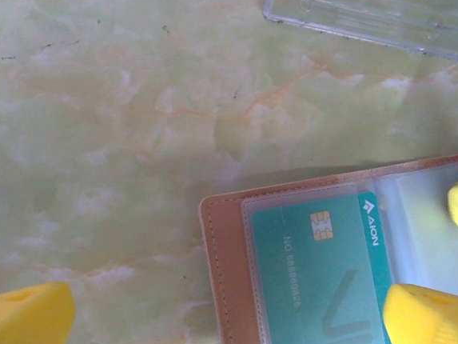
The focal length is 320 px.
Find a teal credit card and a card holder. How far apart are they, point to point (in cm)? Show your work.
Teal credit card: pixel (323, 273), depth: about 12.7 cm
Card holder: pixel (229, 225), depth: about 13.3 cm
Offset in the image plane: about 4.3 cm
Depth offset = 13.3 - 12.7 = 0.6 cm
Distance = sqrt(offset in the image plane^2 + depth offset^2) = sqrt(4.3^2 + 0.6^2) = 4.3 cm
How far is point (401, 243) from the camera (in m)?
0.135
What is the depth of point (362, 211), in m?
0.132
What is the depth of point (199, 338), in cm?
12.8
